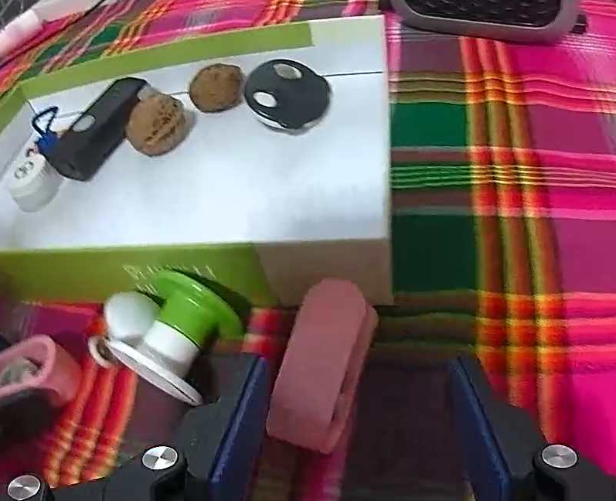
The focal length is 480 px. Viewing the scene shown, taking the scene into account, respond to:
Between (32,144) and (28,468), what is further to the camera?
(32,144)

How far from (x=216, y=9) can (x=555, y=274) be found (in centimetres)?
32.9

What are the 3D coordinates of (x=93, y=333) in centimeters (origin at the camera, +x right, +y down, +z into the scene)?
(-8.4, 3.2, 17.2)

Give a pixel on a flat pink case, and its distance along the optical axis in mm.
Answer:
(321,373), 124 mm

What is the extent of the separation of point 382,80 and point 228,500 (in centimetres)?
21.5

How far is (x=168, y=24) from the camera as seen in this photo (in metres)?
0.349

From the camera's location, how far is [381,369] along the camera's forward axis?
0.471ft

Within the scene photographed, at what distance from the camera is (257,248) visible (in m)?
0.137

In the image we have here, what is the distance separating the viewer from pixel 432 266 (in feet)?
0.535

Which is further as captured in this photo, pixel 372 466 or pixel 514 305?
pixel 514 305

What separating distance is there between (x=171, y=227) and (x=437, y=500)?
147 mm

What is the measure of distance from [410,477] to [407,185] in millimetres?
114

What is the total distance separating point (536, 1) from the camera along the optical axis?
8.33 inches

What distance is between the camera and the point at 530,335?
0.139 m

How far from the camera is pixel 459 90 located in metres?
0.225

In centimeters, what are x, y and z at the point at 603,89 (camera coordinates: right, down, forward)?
(15.8, -8.8, 21.0)

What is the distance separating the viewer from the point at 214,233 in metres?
0.191

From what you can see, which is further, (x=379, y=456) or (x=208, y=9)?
(x=208, y=9)
